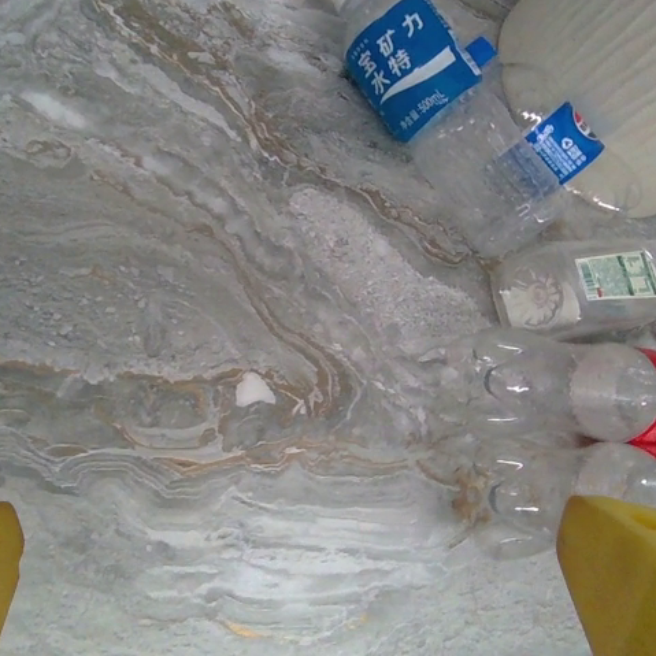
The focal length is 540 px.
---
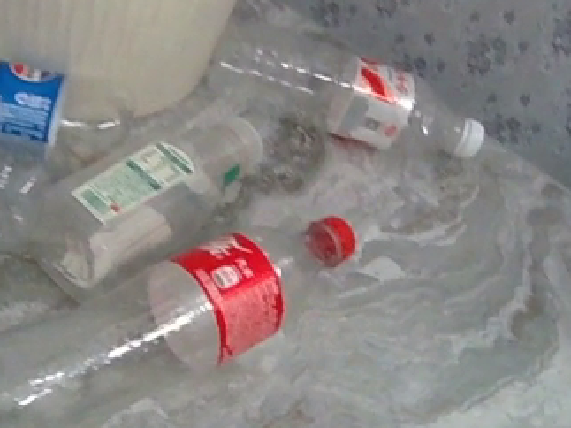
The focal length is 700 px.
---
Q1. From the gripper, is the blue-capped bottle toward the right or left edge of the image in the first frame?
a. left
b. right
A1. b

